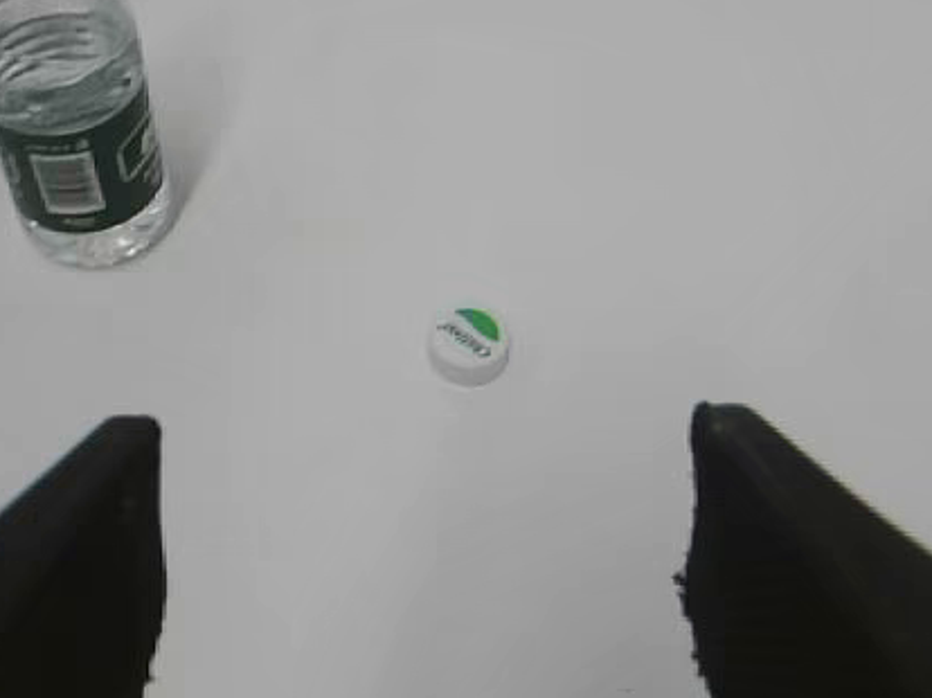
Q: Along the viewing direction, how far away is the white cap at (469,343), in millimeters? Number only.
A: 412
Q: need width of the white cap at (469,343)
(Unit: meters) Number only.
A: 0.030
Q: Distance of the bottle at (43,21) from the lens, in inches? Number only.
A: 14.1
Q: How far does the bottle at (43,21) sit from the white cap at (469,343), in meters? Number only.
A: 0.184
